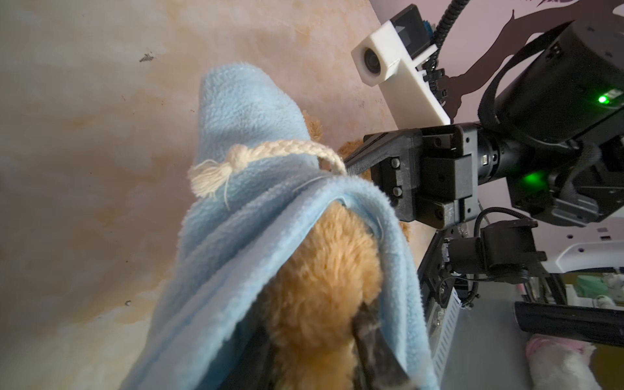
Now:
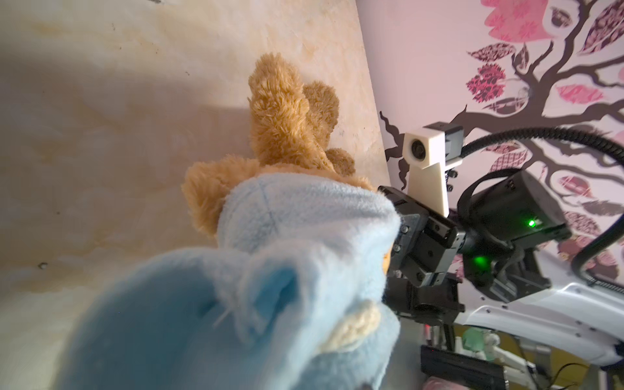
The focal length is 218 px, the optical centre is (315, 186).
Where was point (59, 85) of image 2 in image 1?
[100, 163]
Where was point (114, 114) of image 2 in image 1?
[144, 170]
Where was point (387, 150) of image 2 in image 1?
hidden
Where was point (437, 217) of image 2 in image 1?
moved
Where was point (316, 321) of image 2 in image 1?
moved
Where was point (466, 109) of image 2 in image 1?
[514, 16]
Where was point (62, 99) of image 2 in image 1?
[105, 173]
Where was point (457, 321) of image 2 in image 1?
[550, 271]
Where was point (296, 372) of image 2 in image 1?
moved
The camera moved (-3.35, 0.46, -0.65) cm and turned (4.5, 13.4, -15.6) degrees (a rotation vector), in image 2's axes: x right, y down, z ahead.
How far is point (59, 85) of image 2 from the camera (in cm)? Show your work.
Same point in image 1: (100, 163)
Lens distortion: small, but non-square pixels can throw off triangulation
Depth by eye ≈ 13.7 cm
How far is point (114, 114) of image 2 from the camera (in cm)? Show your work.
Same point in image 1: (144, 170)
Lens distortion: small
Without the rotation = (144, 170) rotated by (-4.5, -13.4, 15.6) degrees = (57, 121)
Disparity in x = 57 - 114 = -57 px
Pixels from centre = 57 - 315 = -258 px
Depth = (focal length × move right - pixels from centre × move ahead) / disparity = (218 × (-3.35) - (-258) × (-0.65)) / (-57) = (-730.3 - 167.7) / (-57) = -898 / (-57) = 15.8 cm
